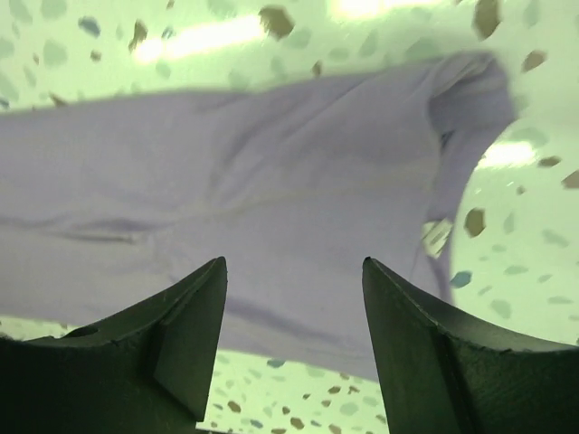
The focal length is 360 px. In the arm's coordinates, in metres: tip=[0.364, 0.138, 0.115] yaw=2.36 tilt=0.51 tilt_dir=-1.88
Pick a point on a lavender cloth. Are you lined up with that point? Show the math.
Lavender cloth: at (296, 181)
Spot straight below the gripper: (333, 186)
Gap right in the image ≈ -0.026 m
Gap up in the image ≈ 0.002 m
Image right, in the arm's axes = (cos(yaw), sin(yaw)) = (cos(2.36), sin(2.36)) = (-0.710, 0.704)
Image up, in the arm's axes = (-sin(yaw), cos(yaw)) = (-0.704, -0.710)
Move = gap right × image right + gap up × image up = -0.026 × (-0.710, 0.704) + 0.002 × (-0.704, -0.710) = (0.017, -0.020) m
New position = tip + move = (0.364, 0.138) + (0.017, -0.020) = (0.381, 0.118) m
Distance to move = √(0.017² + (-0.020)²) = 0.026 m
Lined up (within 0.02 m)? 0.026 ≥ 0.02, so no
